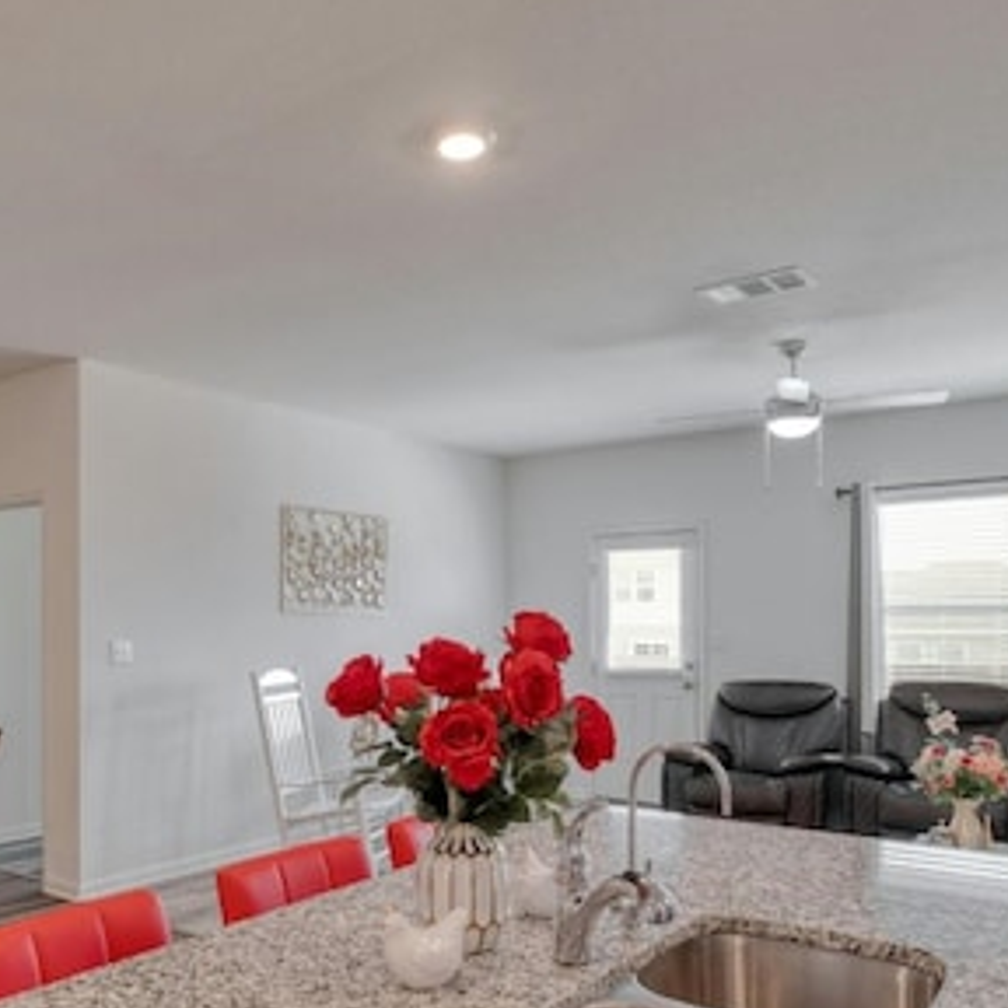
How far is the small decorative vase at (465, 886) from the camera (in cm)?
147.1
